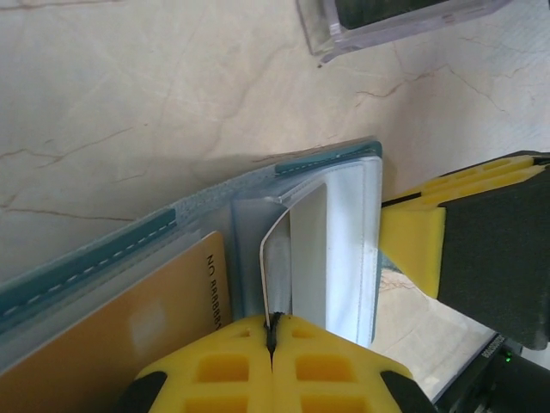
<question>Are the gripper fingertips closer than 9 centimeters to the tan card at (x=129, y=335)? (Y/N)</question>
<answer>Y</answer>
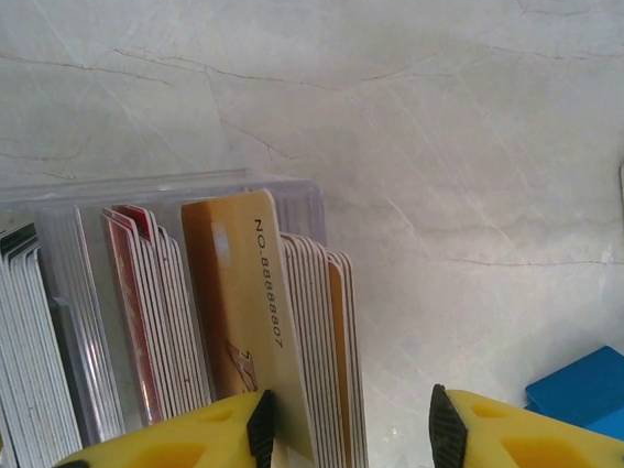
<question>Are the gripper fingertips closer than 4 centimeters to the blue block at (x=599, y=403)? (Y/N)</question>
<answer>N</answer>
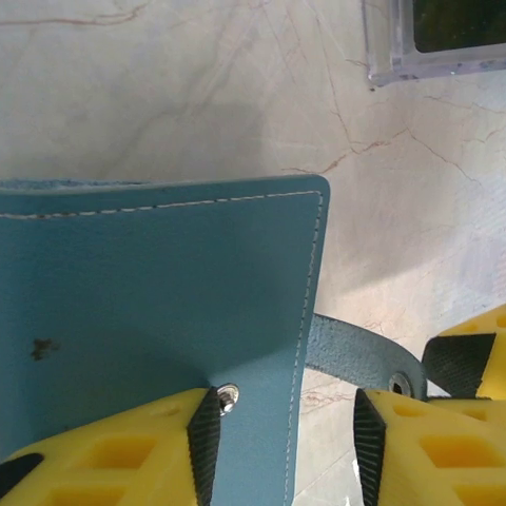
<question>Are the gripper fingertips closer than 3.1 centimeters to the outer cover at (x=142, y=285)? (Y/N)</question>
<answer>N</answer>
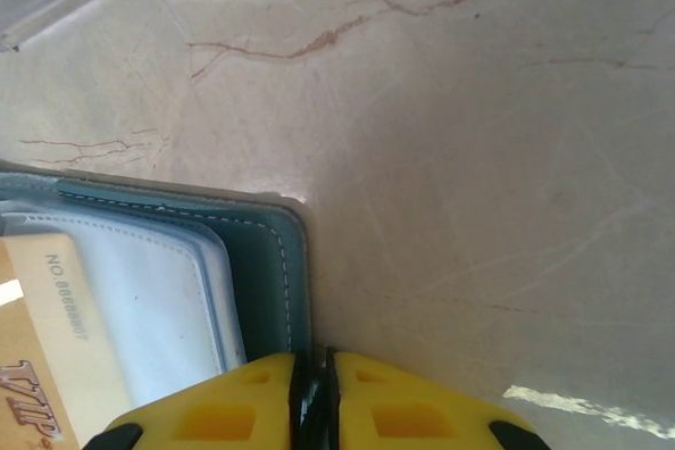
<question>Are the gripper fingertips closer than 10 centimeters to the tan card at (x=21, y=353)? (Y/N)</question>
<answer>Y</answer>
